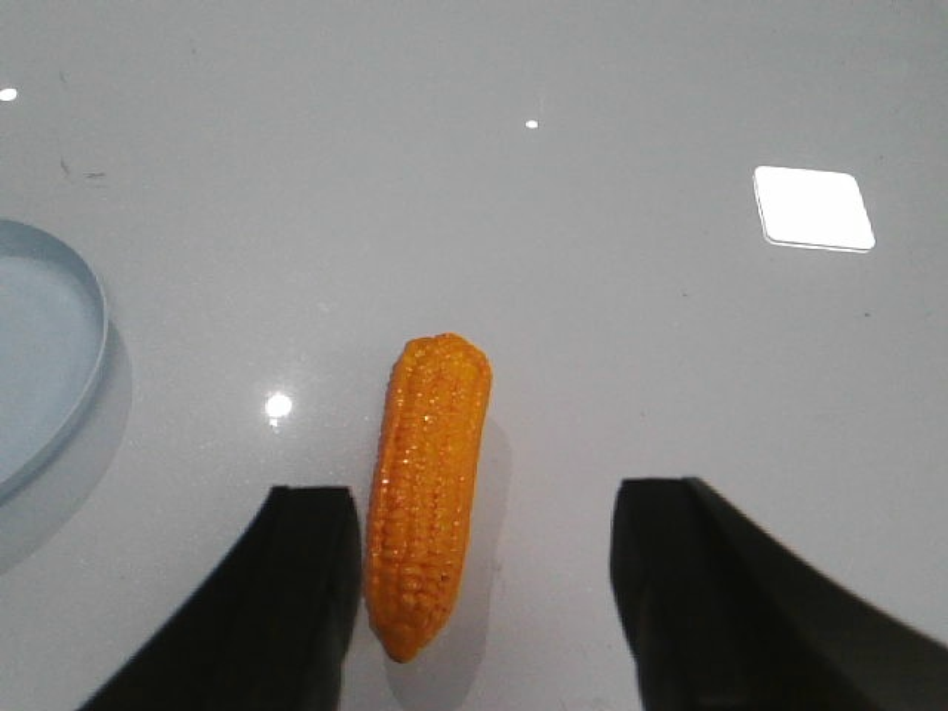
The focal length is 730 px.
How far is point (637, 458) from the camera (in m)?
0.339
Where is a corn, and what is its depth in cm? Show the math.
Location: (439, 388)
Opposite edges: (398, 661), (446, 334)
Size in the image = sqrt((446 - 398)**2 + (661 - 334)**2) = 331 px
Physical size ~ 13.3 cm
Depth = focal length * physical size / size in the image = 730 * 13.3 / 331 = 29.3 cm
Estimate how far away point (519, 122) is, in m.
0.477
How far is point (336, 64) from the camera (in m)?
0.503
